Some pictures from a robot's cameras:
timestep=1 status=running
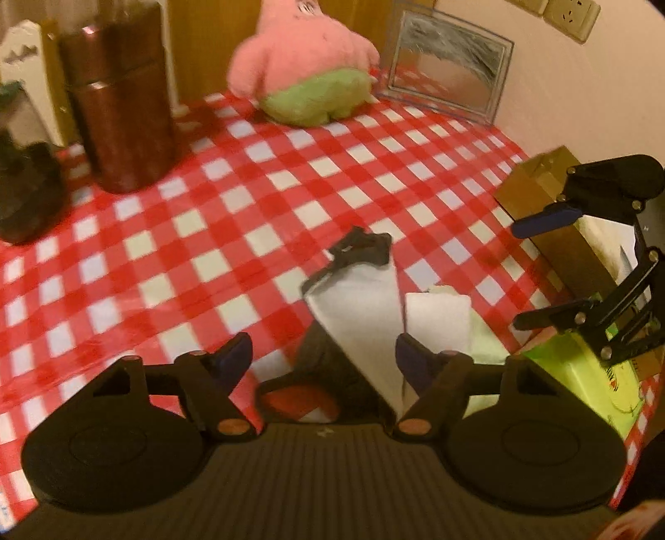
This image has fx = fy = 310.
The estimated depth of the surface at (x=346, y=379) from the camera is 21.7 cm.
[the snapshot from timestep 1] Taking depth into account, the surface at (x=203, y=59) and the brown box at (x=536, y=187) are 45.8 cm apart.
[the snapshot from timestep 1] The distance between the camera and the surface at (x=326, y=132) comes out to 36.6 cm.
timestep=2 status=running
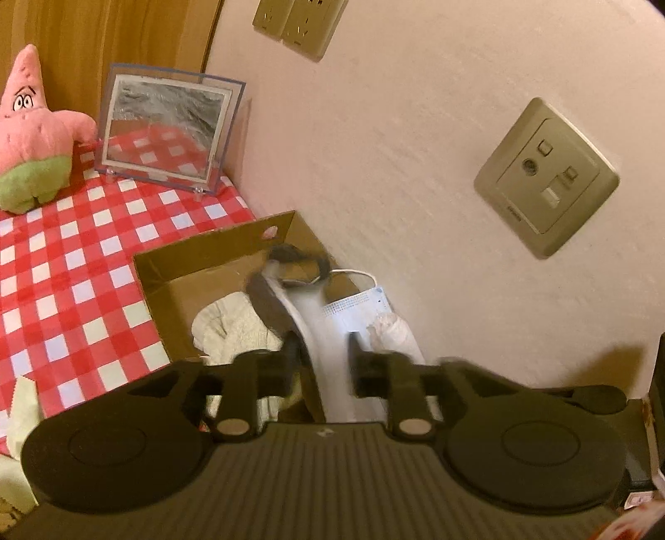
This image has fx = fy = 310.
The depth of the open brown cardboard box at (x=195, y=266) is 34.3 cm.
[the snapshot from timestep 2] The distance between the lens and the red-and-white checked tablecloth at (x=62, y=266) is 28.0 cm.
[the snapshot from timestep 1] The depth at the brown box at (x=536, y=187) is 28.9 cm.
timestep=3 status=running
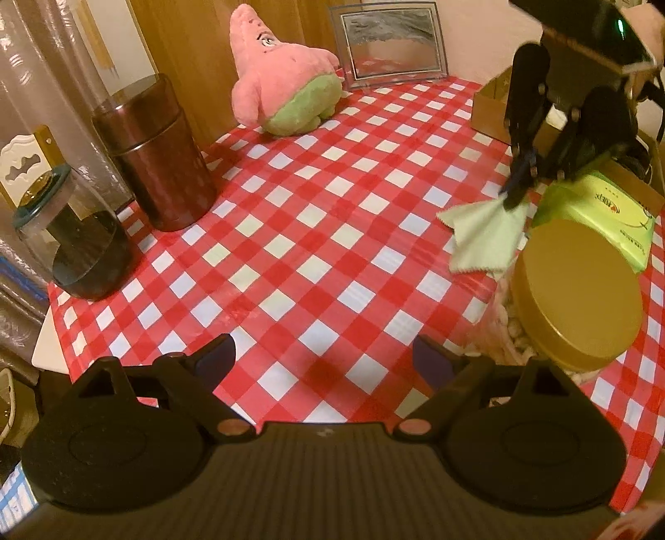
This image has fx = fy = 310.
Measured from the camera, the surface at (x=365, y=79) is 50.5 cm away.
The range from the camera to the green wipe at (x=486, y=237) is 25.5 cm.
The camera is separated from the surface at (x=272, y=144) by 45.1 cm.
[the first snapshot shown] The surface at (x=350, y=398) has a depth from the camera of 21.0 cm.
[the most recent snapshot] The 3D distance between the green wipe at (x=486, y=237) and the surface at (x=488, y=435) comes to 24.0 cm.
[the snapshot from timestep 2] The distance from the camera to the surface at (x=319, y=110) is 31.1 cm.
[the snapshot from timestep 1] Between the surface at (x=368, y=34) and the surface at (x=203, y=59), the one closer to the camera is the surface at (x=203, y=59).
